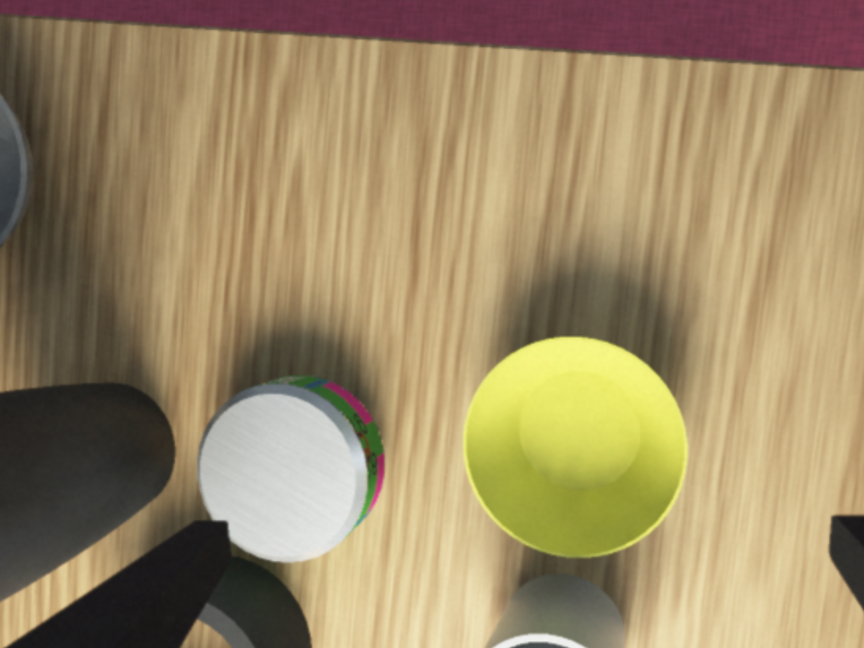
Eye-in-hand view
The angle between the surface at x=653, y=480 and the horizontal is 60 degrees.
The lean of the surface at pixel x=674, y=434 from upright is 24 degrees.
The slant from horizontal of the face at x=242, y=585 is 90 degrees.
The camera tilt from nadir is 16 degrees.
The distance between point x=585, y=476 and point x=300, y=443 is 13 cm.
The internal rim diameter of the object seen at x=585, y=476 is 9 cm.
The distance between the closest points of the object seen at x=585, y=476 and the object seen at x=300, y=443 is 5 cm.
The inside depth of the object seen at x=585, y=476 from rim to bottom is 3 cm.
